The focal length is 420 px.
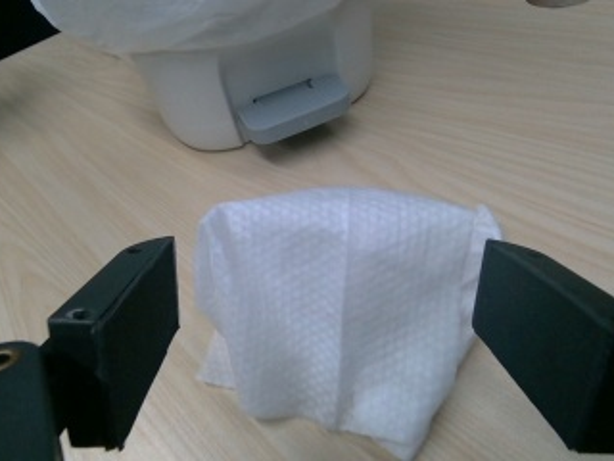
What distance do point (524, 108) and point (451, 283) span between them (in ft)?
0.554

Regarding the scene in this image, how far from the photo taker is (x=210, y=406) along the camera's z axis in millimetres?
163

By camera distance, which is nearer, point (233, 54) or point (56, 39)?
point (233, 54)

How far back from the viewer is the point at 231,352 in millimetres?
151

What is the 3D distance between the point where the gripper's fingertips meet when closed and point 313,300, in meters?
0.039

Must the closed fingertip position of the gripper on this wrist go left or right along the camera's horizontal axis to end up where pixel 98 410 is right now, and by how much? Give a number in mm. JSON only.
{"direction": "left", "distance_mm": 36}

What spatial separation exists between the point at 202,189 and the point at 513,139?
0.614ft

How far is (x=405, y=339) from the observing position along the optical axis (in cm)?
14.7

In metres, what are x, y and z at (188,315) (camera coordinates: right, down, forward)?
(-0.056, 0.041, 0.196)

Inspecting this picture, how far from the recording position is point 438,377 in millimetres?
141

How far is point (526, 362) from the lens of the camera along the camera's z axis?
0.269ft

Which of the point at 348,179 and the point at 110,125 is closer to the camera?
the point at 348,179

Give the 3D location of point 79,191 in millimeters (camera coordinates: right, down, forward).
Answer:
(-161, -28, 285)

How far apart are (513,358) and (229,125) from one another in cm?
23.5

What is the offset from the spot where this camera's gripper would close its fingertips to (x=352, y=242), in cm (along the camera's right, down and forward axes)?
(1.3, -0.4, 3.3)

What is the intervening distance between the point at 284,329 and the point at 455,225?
7.0cm

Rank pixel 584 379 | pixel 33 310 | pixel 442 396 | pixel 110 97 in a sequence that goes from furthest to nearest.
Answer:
1. pixel 110 97
2. pixel 33 310
3. pixel 442 396
4. pixel 584 379

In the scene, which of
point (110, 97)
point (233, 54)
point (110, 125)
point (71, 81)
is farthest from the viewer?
point (71, 81)

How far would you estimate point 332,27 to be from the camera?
0.266m

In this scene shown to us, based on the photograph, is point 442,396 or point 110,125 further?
point 110,125

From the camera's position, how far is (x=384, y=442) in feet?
0.472

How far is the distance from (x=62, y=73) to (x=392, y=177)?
41.5cm

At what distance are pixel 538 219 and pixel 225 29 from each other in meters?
0.188

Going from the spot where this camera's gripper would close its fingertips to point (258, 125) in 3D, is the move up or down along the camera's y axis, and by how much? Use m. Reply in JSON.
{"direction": "up", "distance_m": 0.071}

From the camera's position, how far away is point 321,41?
272 millimetres

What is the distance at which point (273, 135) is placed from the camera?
24.9 centimetres

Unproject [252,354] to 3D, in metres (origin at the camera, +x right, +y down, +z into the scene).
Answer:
(-0.020, 0.044, 0.148)
